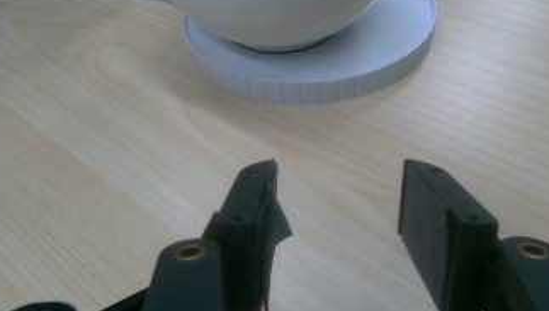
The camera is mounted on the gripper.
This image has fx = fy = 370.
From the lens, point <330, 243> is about 15.6 cm away.
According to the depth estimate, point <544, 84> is 20.5 cm from the camera.
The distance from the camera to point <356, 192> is 17.1 cm.
